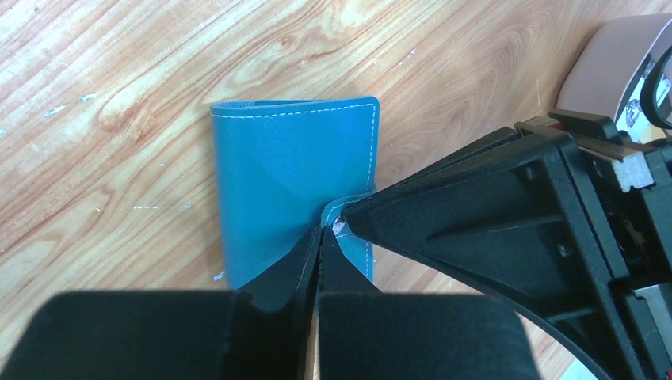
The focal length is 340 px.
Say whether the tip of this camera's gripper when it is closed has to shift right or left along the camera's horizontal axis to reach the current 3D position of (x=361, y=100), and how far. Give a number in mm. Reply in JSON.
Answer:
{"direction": "right", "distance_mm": 18}

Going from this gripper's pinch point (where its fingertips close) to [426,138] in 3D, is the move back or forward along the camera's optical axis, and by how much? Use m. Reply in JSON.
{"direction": "forward", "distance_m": 0.055}

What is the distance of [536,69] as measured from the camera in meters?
0.234

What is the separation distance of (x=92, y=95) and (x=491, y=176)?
14.0 centimetres

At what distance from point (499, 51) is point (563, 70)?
80mm

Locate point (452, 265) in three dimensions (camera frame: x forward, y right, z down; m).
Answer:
(0.135, 0.047, 0.031)

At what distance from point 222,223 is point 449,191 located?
0.093 meters

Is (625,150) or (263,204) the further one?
(263,204)

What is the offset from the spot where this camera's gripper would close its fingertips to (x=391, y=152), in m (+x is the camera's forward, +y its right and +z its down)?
(0.044, 0.039, -0.040)

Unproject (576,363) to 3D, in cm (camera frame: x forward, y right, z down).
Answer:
(52.6, 38.0, 27.4)

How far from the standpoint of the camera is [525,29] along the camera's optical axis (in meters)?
0.215

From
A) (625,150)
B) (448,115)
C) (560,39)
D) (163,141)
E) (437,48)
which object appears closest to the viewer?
(625,150)

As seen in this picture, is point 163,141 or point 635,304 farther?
point 163,141

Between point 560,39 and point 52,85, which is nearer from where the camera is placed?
point 52,85

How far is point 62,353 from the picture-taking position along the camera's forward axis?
3.0 centimetres

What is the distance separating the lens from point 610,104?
0.224m

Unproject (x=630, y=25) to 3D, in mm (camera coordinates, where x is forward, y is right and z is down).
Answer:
(232, 204, -111)

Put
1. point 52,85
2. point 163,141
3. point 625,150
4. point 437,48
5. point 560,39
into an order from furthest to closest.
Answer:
1. point 560,39
2. point 437,48
3. point 163,141
4. point 52,85
5. point 625,150

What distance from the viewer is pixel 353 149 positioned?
148 mm

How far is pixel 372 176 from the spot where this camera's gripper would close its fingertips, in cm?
3.5

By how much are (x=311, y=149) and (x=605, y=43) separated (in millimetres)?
238

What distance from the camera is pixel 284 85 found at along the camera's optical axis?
0.149 m

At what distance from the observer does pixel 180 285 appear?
15.7cm

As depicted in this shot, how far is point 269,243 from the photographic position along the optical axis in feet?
0.478

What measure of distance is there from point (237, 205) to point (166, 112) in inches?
1.75

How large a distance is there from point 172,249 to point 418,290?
17.6 centimetres

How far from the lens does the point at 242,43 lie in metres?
0.135
